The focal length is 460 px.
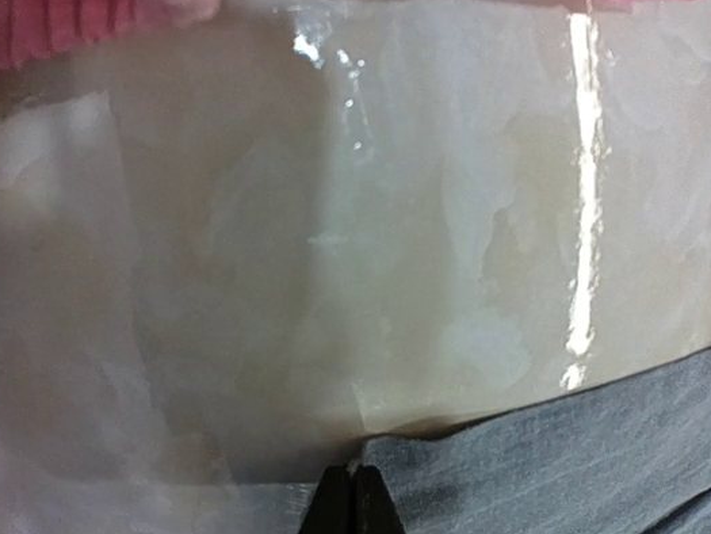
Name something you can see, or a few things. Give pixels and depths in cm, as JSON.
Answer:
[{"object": "grey cloth", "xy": [597, 472], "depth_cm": 12.2}]

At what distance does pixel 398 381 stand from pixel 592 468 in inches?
3.12

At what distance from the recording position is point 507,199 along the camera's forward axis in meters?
0.084

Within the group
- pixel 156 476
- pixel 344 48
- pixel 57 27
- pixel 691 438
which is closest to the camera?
pixel 57 27

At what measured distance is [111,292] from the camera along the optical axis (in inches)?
2.95

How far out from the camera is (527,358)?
0.326 feet

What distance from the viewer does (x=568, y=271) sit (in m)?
0.093

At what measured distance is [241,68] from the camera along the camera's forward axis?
2.63 inches

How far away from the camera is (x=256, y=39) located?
0.066 m

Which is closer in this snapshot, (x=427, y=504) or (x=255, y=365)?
(x=255, y=365)

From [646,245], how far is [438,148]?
0.200 feet

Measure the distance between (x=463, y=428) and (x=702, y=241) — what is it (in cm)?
8.2

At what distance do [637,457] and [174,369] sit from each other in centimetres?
14.3

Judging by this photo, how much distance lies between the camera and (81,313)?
0.075 meters

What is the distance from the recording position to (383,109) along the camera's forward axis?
74mm

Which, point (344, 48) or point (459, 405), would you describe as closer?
point (344, 48)

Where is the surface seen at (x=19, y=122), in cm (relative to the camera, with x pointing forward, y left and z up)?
(6.1, 5.7, 2.4)

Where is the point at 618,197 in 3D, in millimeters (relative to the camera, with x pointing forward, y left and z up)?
(90, -58, 15)
